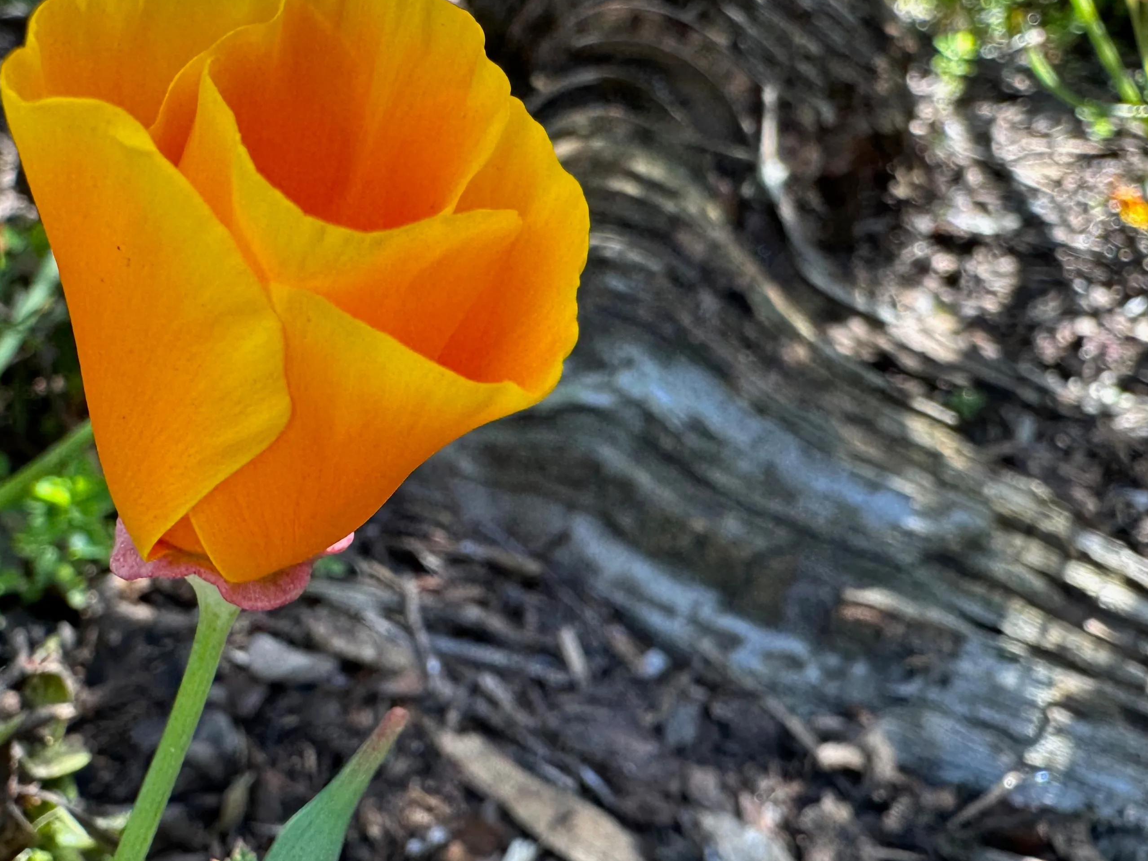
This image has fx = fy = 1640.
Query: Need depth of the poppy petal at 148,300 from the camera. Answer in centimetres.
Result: I'd say 13.0 cm.
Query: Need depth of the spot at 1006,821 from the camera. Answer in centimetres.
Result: I'd say 27.0 cm.
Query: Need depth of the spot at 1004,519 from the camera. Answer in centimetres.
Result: I'd say 30.3 cm.
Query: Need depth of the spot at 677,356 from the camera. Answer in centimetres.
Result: I'd say 31.8 cm.
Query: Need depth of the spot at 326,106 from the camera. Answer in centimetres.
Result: I'd say 14.8 cm.
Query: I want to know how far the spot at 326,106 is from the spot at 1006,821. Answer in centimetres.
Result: Somewhere around 18.6 cm.
